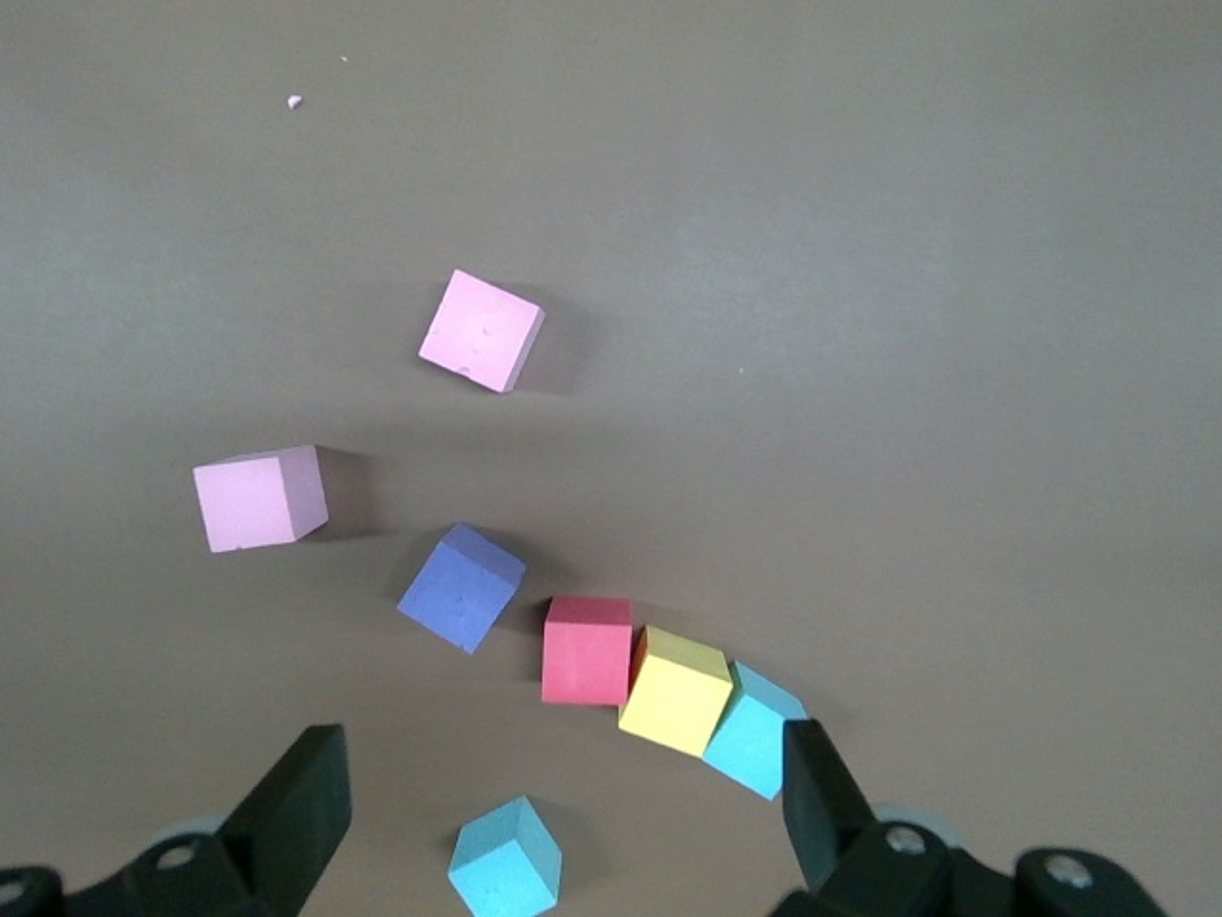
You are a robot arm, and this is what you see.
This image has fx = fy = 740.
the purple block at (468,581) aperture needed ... 6.0cm
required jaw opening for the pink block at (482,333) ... 6.4cm
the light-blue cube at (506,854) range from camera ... 53.5cm
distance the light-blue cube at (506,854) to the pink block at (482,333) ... 37.4cm
